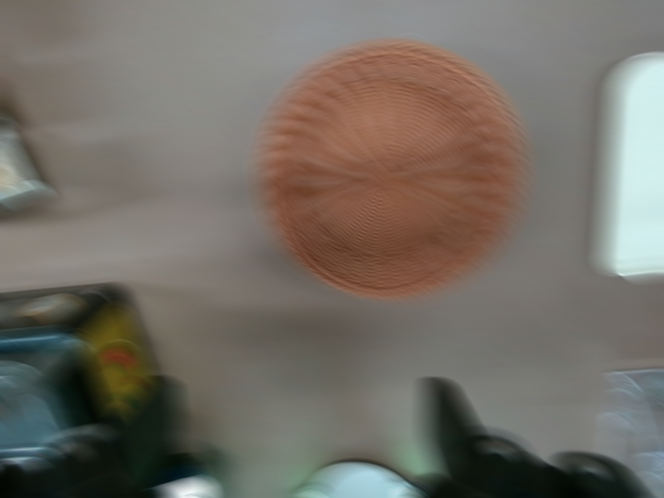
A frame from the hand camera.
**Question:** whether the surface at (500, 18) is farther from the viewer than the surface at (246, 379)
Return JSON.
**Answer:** {"estimate": false}

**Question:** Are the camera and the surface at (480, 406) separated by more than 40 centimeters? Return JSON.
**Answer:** {"estimate": true}

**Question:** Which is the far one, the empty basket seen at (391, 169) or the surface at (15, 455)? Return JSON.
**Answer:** {"estimate": "surface at (15, 455)"}

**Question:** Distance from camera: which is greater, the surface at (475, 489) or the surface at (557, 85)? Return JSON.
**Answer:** {"estimate": "surface at (557, 85)"}

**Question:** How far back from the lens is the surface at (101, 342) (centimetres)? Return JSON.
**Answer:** {"estimate_cm": 55.6}

